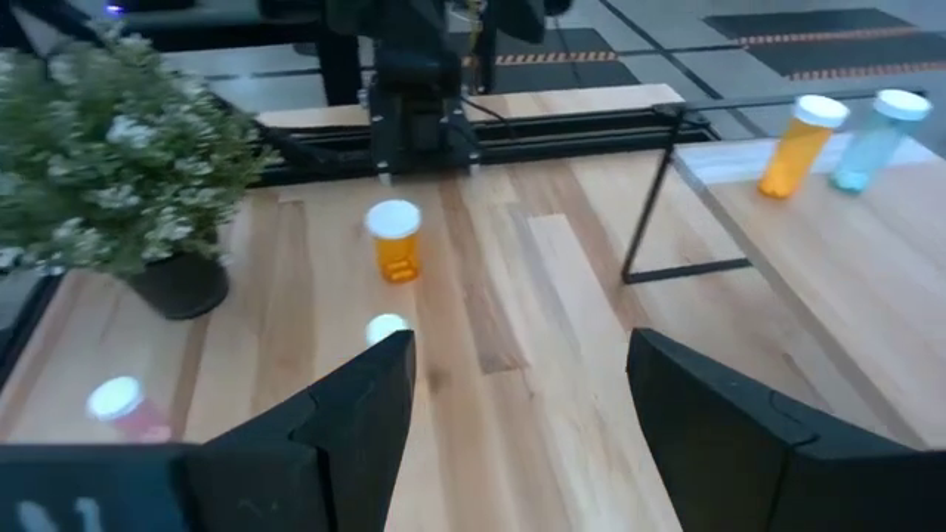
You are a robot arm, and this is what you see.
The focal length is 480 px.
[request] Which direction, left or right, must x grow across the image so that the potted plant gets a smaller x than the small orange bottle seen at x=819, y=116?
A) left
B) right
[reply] B
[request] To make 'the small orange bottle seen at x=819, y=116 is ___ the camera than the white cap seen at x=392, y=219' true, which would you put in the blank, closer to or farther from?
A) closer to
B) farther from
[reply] A
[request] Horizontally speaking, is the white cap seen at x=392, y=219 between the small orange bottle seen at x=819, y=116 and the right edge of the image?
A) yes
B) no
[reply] B
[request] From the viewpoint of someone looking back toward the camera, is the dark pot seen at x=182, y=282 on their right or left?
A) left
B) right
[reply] B
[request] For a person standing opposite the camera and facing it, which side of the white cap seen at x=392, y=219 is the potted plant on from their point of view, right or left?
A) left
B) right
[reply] B
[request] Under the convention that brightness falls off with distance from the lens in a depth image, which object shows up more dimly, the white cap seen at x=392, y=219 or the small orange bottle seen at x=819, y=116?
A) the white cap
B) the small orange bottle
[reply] A
